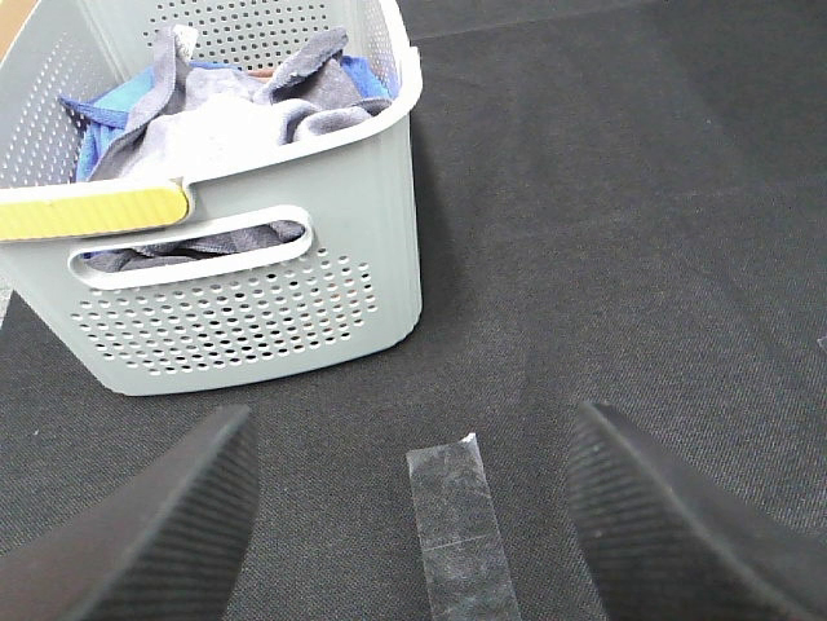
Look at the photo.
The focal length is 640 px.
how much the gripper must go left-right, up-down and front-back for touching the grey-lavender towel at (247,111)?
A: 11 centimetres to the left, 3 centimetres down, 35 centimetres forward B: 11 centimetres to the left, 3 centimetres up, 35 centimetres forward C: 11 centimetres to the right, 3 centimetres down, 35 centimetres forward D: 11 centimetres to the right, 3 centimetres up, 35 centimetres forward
B
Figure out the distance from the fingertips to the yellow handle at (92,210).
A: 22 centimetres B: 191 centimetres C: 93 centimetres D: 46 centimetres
A
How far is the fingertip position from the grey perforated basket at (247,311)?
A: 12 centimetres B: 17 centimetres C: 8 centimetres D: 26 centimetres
D
